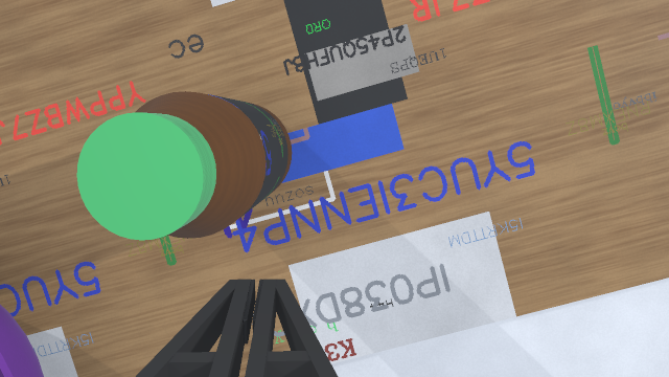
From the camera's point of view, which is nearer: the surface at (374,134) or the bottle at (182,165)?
The bottle at (182,165) is nearer the lens.
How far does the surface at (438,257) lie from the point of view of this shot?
Roughly 10.4 inches.
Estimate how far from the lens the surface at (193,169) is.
Estimated at 5.5 inches.
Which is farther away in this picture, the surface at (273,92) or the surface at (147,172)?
The surface at (273,92) is the farther one.
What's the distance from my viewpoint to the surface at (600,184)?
Depth: 10.2 inches.
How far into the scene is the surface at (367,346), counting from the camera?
It's 10.6 inches away.
